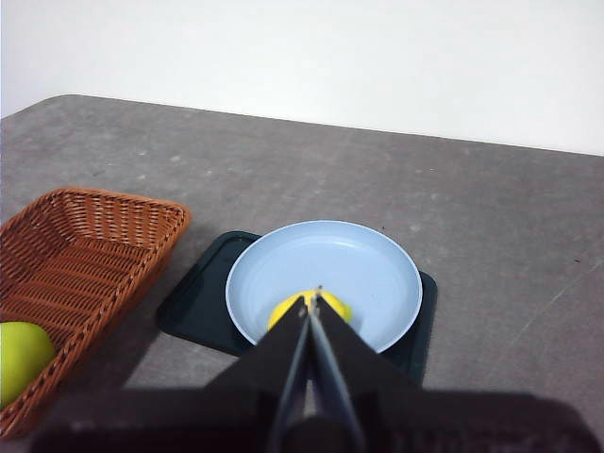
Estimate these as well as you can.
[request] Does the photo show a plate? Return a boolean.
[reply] true
